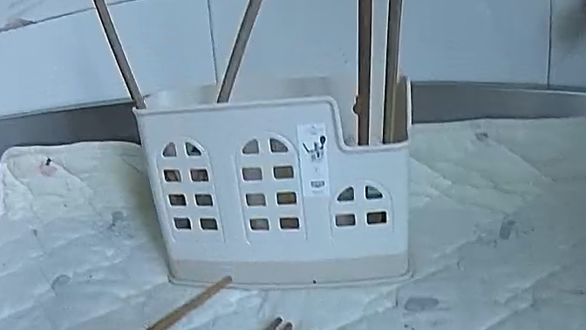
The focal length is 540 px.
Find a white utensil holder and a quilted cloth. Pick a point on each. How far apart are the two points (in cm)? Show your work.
White utensil holder: pixel (264, 190), depth ≈ 36.6 cm
Quilted cloth: pixel (569, 316), depth ≈ 35.1 cm
Difference across the image ≈ 22.8 cm
Depth difference = 36.6 - 35.1 = 1.5 cm
Distance = √(difference across the image² + depth difference²) = √(22.8² + 1.5²) = 22.8 cm
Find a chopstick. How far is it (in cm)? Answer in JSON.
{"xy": [235, 64], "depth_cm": 31.6}
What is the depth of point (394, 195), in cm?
37.5
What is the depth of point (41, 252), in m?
0.46
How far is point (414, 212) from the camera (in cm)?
49.8
